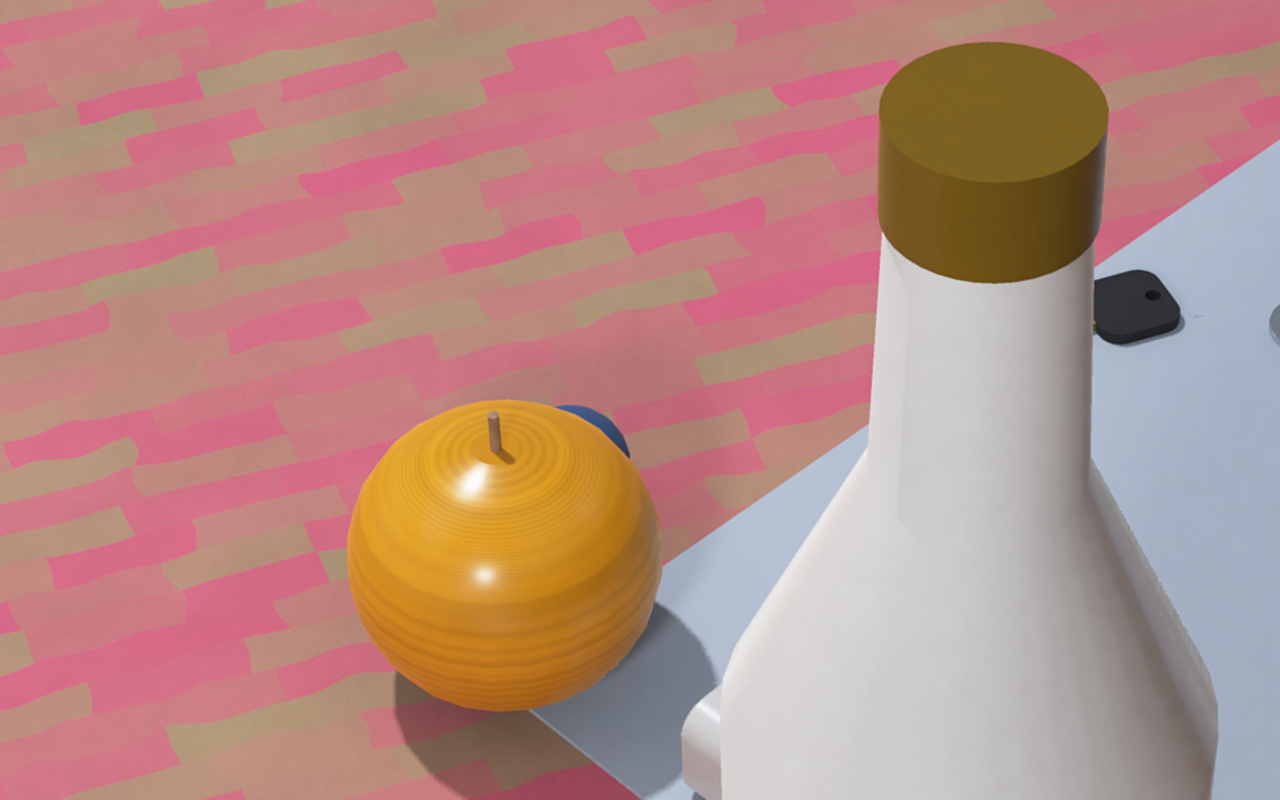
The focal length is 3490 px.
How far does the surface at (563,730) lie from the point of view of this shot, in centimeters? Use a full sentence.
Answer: The estimated depth of the surface at (563,730) from the camera is 78.2cm.
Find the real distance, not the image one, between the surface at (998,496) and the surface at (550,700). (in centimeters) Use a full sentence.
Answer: A string stretched from the surface at (998,496) to the surface at (550,700) would measure 29.9cm.
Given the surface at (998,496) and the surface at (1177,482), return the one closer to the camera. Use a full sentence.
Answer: Of the surface at (1177,482) and the surface at (998,496), the one nearer the lens is the surface at (998,496).
